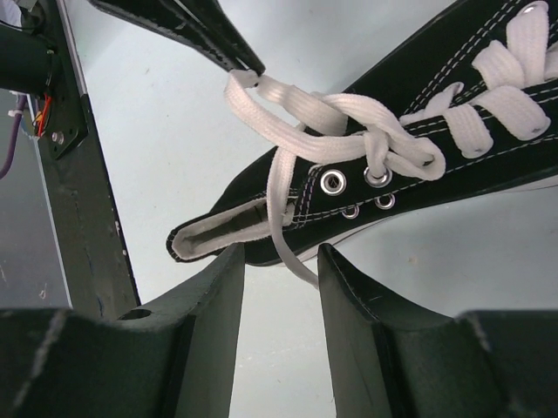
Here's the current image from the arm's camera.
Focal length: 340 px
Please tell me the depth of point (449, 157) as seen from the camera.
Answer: 116 millimeters
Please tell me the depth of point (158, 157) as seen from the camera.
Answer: 295 millimeters
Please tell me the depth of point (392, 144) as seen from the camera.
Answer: 116 millimeters
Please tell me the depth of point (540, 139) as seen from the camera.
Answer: 114 millimeters
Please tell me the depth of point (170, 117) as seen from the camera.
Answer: 284 millimeters
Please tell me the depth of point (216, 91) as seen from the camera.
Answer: 254 millimeters
